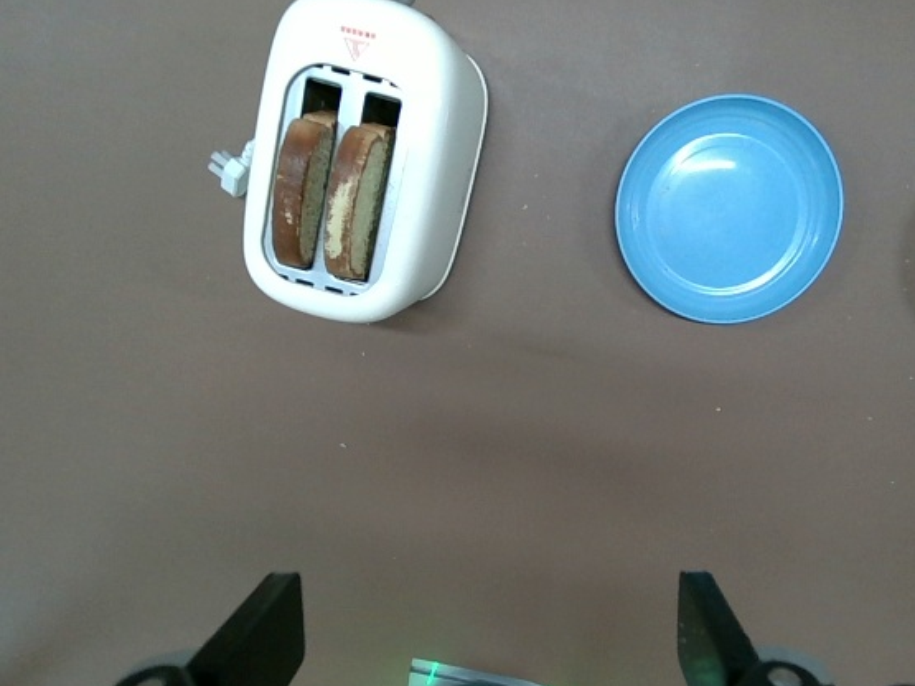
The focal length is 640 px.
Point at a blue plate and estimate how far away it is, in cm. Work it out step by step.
Position in the image: (731, 188)
Edge pixels: (728, 96), (728, 322)
Size in the image = 322 - 96 = 226 px
Actual size ≈ 19.8 cm
Distance = focal length * actual size / size in the image = 640 * 19.8 / 226 = 56.1 cm
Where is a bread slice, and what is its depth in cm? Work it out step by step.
Position in the image: (356, 175)
Edge pixels: (341, 278), (368, 123)
Size in the image = sqrt((368 - 341)^2 + (278 - 123)^2) = 157 px
Actual size ≈ 10.3 cm
Distance = focal length * actual size / size in the image = 640 * 10.3 / 157 = 42.0 cm
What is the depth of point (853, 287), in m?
0.595
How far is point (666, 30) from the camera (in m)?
0.555
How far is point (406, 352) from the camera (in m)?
0.635
